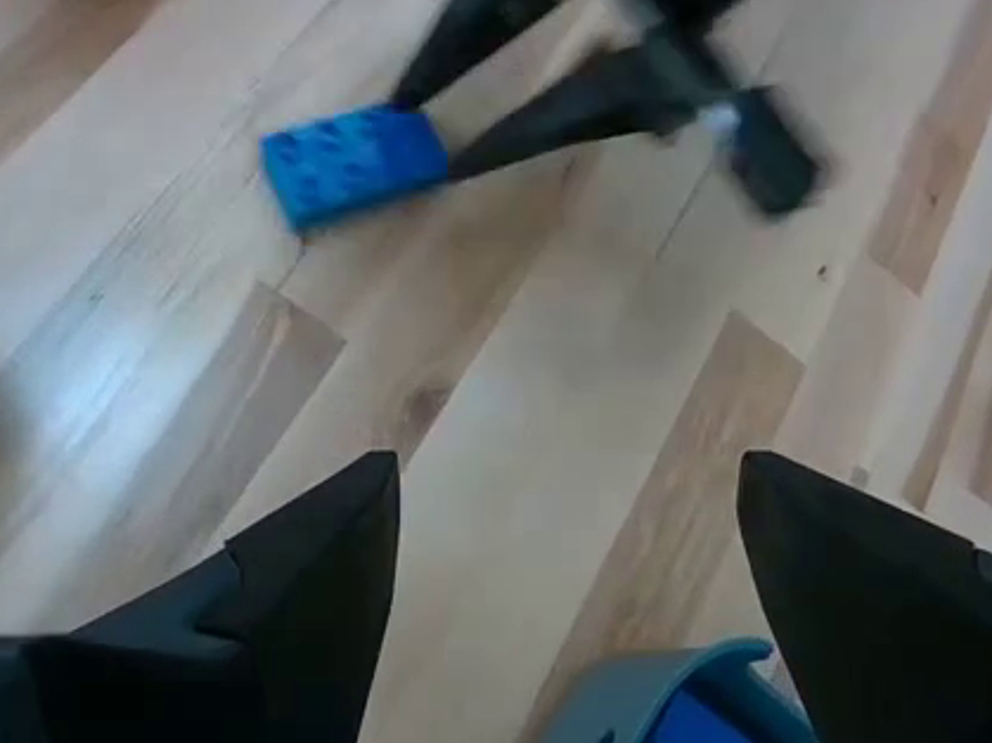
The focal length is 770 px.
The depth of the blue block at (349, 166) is 0.28 m.
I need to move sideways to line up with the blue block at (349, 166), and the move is 0.06 m to the left.
